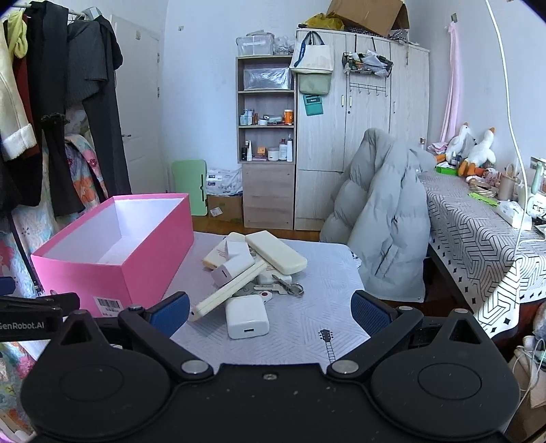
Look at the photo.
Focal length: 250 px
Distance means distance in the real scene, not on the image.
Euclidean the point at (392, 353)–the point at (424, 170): 109.5 cm.
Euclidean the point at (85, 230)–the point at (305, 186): 184.1 cm.
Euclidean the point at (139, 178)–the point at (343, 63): 191.5 cm.
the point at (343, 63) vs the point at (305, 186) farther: The point at (305, 186).
